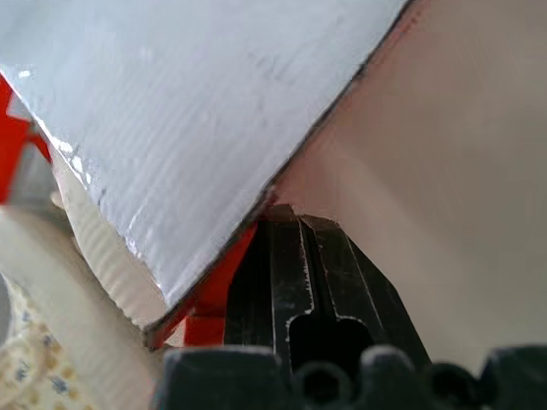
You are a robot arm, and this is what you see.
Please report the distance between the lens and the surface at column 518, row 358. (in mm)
51mm
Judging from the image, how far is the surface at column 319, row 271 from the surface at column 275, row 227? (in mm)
15mm
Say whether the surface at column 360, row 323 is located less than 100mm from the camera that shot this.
Yes
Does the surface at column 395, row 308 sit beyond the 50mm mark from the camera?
Yes
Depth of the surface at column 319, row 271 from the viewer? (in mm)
70mm
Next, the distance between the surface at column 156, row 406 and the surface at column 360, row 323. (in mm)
33mm
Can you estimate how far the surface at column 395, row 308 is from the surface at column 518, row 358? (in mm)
18mm
